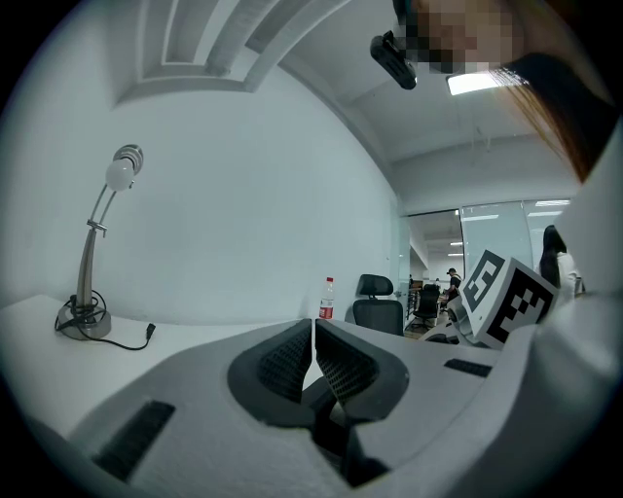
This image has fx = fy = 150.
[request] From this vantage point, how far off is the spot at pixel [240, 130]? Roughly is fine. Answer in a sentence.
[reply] The depth of the spot at pixel [240, 130] is 518 mm.
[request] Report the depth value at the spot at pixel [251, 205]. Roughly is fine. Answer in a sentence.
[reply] Relative to the camera, the spot at pixel [251, 205] sits at a depth of 562 mm.
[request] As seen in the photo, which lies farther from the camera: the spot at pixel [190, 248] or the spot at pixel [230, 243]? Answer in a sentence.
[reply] Between the spot at pixel [190, 248] and the spot at pixel [230, 243], the object deeper in the scene is the spot at pixel [230, 243].
